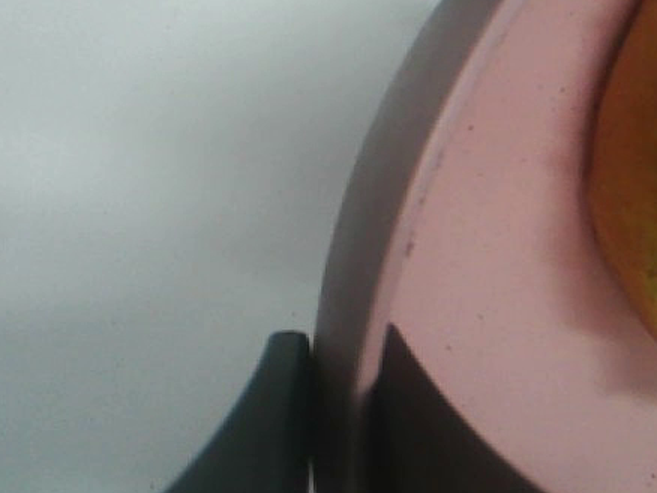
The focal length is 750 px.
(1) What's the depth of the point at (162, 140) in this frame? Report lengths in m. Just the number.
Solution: 0.221
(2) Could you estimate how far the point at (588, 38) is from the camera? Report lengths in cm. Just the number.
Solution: 13.2
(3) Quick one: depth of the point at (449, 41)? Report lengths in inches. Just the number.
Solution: 3.7
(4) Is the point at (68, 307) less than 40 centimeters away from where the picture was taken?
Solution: yes
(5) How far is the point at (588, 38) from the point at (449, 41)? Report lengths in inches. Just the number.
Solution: 2.0
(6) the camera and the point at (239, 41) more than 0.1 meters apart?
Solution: yes
